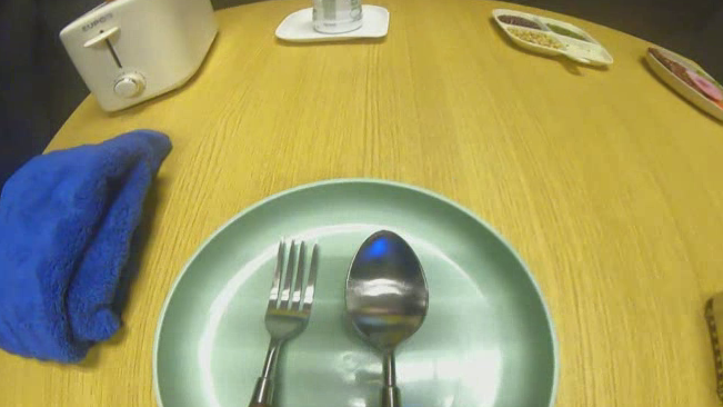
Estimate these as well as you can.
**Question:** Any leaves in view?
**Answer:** No.

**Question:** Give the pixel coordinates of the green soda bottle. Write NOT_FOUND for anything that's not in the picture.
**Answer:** NOT_FOUND

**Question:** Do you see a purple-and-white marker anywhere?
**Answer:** No.

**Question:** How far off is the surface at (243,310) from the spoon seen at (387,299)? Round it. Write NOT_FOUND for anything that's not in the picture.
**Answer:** 9 centimetres.

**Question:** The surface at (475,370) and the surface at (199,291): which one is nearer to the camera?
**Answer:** The surface at (475,370).

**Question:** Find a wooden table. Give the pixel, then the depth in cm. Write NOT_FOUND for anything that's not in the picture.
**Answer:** (620,182), 25 centimetres

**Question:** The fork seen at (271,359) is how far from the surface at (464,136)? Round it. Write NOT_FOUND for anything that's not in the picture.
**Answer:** 24 centimetres.

